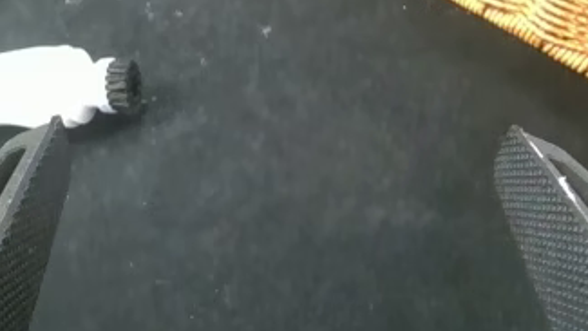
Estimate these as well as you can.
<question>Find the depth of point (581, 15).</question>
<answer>25.7 cm</answer>
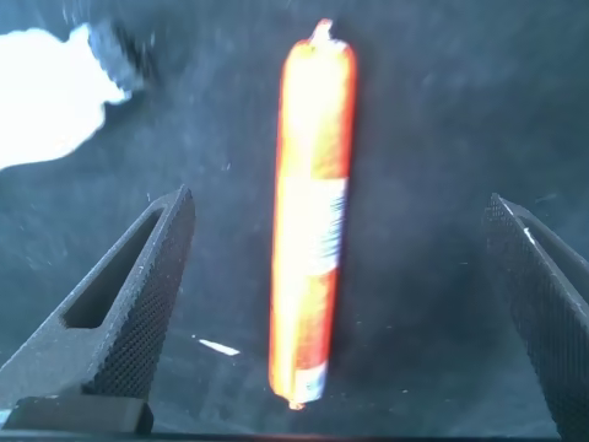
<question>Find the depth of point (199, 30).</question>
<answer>16.1 cm</answer>
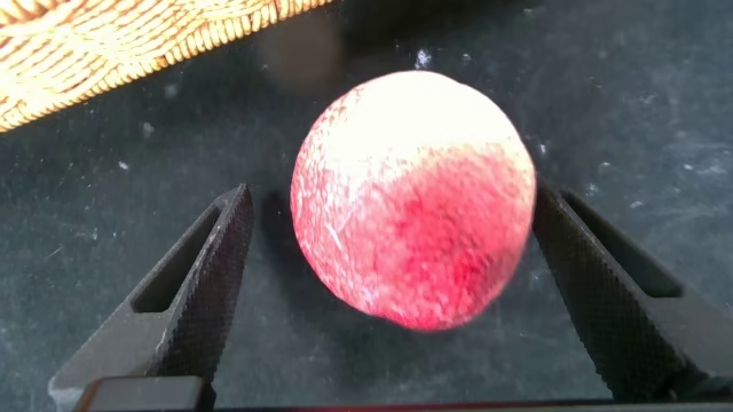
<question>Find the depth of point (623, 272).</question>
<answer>7.9 cm</answer>
